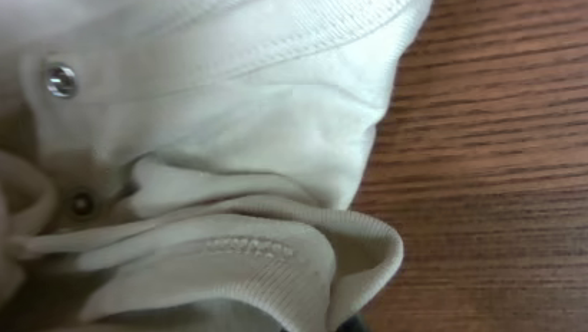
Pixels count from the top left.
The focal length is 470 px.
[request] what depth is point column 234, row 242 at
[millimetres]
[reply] About 114 mm
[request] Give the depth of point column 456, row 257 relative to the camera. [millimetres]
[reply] About 128 mm
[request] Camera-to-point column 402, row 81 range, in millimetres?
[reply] About 118 mm
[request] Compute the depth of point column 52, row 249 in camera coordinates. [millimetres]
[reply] About 137 mm
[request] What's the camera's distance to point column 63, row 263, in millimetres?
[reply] About 139 mm
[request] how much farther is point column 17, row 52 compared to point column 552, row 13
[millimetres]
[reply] About 32 mm
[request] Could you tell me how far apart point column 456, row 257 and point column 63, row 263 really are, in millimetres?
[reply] About 112 mm
